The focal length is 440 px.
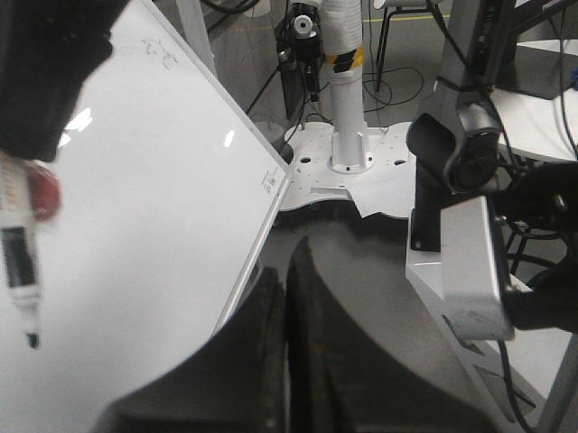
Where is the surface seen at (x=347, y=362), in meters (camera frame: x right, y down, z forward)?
(0.010, 0.028, 0.074)

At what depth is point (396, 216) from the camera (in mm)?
1650

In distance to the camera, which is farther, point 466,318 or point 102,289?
point 102,289

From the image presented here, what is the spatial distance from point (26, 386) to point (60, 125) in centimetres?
30.3

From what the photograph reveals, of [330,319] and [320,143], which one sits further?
[320,143]

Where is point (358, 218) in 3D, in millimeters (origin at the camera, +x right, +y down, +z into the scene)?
(292, 95, 1894)

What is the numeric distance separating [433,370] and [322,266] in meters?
0.542

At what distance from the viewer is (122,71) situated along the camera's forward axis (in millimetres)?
608

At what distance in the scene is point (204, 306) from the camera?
58.5 centimetres

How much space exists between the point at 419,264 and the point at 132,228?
13.90 inches

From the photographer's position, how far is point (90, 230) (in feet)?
1.630

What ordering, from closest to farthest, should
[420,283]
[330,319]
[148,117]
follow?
1. [330,319]
2. [420,283]
3. [148,117]

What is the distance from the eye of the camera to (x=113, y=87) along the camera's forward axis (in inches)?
23.09

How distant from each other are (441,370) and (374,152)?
1027 millimetres

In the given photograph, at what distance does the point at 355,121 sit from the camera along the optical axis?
1838 mm

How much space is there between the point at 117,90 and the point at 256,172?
26.3 centimetres

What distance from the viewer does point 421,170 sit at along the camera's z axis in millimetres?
536

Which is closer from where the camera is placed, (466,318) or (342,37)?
(466,318)

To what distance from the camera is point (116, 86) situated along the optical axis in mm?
591

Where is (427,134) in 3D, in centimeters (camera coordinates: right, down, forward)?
(15.8, -7.1, 51.0)

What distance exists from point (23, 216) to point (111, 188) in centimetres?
33.6

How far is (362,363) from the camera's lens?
7.4 cm

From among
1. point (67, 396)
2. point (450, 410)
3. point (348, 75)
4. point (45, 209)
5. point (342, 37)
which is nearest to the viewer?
point (450, 410)
